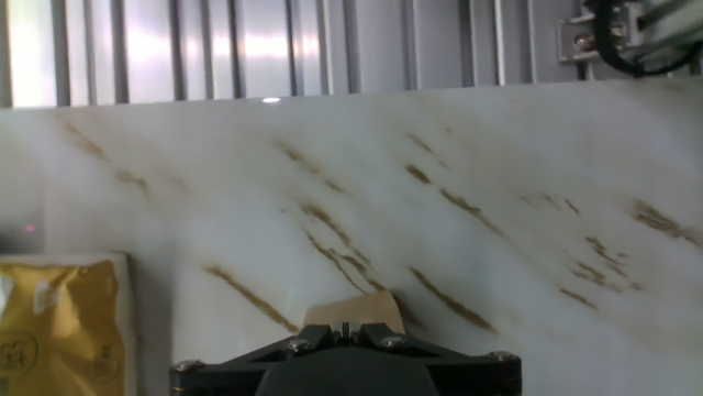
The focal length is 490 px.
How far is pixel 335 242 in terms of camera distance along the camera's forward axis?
1.113ft

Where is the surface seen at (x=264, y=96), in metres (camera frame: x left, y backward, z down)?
(0.062, -0.342, -0.067)

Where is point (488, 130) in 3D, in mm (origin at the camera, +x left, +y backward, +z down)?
(-92, -343, -44)

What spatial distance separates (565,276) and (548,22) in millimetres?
177

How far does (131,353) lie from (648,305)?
1.148 ft

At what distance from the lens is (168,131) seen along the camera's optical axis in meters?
0.34

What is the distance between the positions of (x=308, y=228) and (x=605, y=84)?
8.99 inches

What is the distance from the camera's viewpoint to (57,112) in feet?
1.10

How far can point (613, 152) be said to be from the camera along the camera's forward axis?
345mm

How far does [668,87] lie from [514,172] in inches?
4.82

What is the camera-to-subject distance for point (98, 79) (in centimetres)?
33.9

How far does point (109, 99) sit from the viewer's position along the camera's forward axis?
0.34 m

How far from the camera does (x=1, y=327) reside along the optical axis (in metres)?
0.27

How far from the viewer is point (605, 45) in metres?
0.32

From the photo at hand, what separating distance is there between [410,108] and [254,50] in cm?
11.4

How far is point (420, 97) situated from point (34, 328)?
274 mm

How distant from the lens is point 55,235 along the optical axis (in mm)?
335

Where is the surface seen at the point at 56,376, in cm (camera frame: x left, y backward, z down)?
(17.5, -29.1, 10.7)
